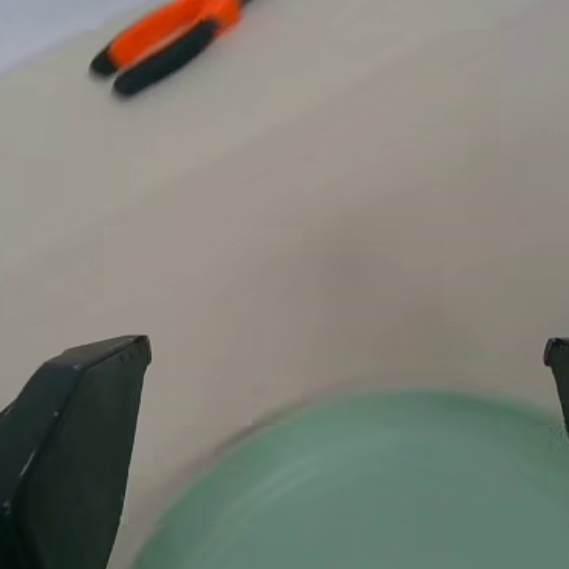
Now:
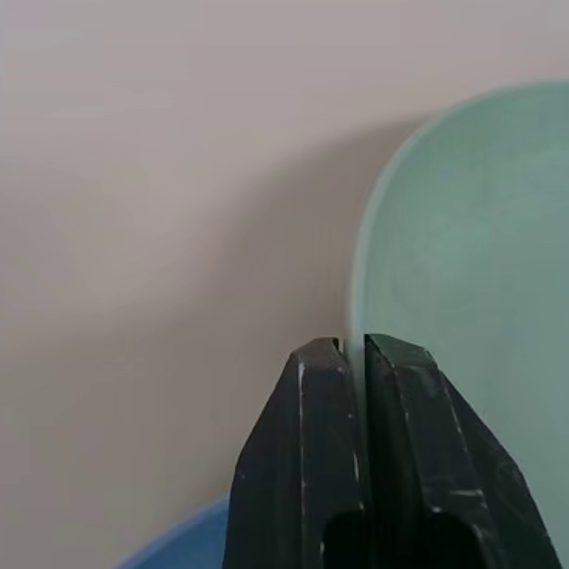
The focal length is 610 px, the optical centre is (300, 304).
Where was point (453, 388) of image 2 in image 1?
on the gripper
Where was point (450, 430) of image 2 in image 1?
on the gripper
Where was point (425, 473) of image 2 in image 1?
on the gripper
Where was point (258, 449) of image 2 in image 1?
on the gripper
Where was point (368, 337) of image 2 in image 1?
on the gripper
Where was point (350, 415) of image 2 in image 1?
on the gripper
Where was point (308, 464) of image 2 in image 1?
on the gripper
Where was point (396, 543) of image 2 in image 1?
on the gripper
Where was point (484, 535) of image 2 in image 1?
on the gripper
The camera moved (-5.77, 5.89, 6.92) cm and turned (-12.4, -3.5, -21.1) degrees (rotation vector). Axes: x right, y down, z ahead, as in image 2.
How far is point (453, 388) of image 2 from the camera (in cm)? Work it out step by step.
Same point in image 1: it moves with the camera, so can't triangulate
Depth: about 7.9 cm
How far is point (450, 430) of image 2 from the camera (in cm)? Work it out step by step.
Same point in image 1: it moves with the camera, so can't triangulate
Depth: about 7.2 cm
